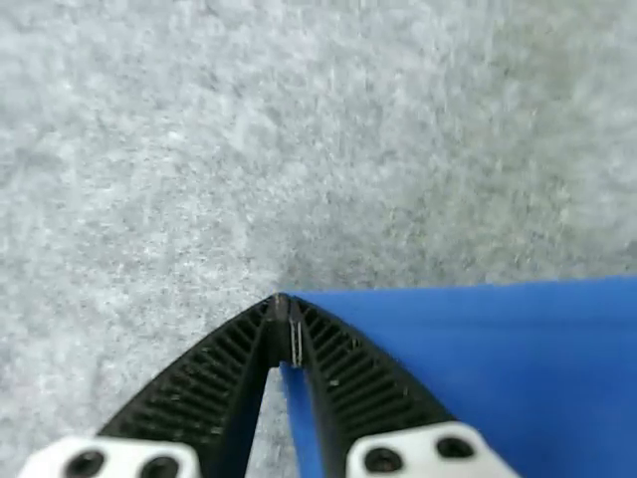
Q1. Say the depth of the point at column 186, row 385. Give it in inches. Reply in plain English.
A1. The point at column 186, row 385 sits about 3.7 in away.

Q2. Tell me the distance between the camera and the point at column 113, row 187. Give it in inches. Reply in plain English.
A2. About 5.4 in from the camera.

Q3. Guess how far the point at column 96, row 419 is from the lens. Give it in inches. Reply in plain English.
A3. Roughly 5.3 in from the viewpoint.

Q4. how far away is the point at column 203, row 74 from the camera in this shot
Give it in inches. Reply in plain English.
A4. Roughly 5.4 in from the viewpoint.

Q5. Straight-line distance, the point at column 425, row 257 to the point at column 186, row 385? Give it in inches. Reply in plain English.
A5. It comes to 3.1 in.

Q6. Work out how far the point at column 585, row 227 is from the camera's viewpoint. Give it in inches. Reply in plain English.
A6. Close to 5.5 in.

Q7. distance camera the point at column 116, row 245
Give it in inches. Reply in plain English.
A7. Looks like 5.3 in.

